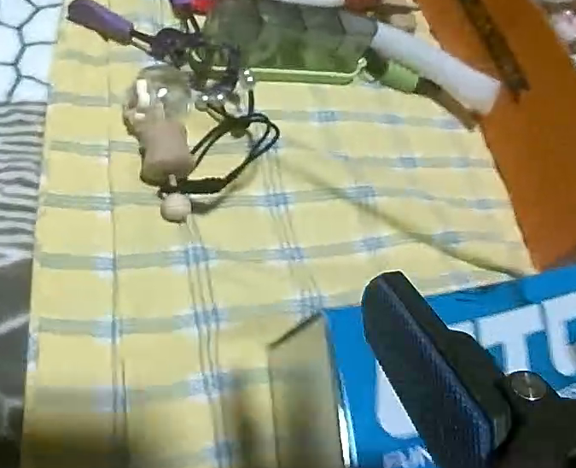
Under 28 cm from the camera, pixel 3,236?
yes
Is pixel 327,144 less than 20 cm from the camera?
no
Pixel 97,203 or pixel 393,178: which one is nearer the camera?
Pixel 97,203.
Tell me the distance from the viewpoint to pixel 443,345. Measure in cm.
Depth: 9.5 cm.
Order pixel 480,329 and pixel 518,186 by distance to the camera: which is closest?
I'd say pixel 480,329.
